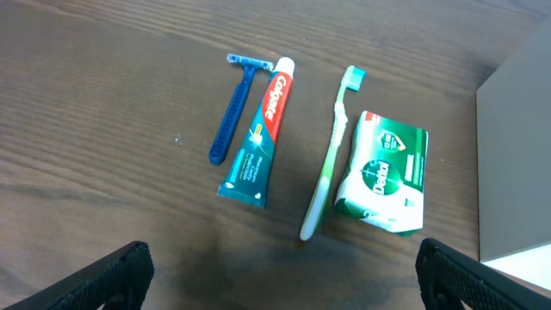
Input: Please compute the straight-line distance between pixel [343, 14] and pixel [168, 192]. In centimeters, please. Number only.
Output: 29.5
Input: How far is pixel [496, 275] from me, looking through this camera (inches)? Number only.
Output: 2.6
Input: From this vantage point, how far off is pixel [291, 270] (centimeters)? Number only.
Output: 18.3
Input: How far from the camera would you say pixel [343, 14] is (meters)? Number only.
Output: 0.345
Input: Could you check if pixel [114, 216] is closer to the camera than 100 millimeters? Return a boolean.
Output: False
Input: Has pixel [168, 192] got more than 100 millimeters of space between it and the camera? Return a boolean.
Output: True
